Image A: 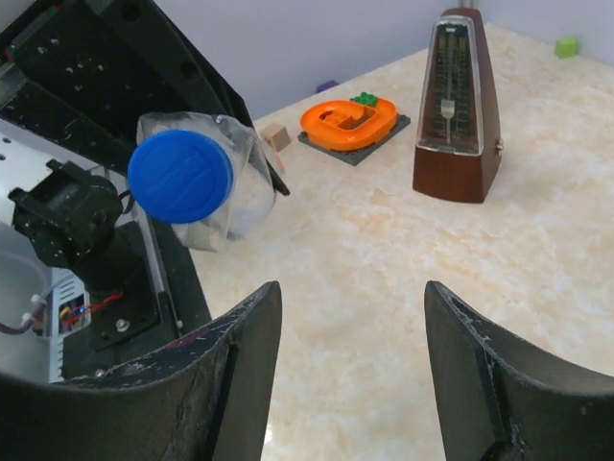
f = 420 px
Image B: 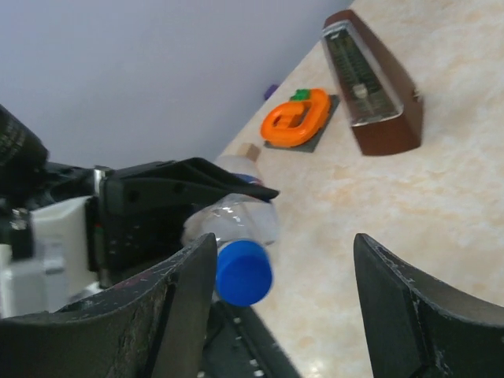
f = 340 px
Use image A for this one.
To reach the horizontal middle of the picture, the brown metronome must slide left.
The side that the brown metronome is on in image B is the right.
